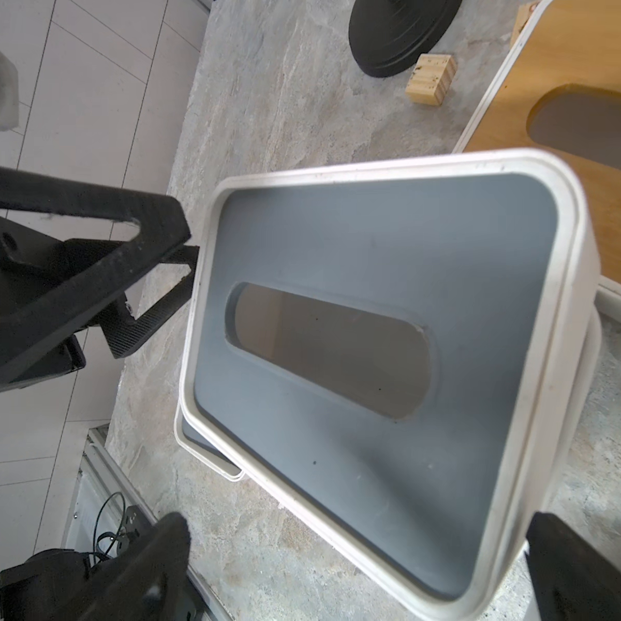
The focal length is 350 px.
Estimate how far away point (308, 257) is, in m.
0.13
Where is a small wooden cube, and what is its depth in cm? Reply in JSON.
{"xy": [433, 72], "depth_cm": 28.1}
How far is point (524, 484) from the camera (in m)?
0.08
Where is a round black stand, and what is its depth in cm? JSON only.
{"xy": [396, 29], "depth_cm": 31.1}
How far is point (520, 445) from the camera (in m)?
0.08
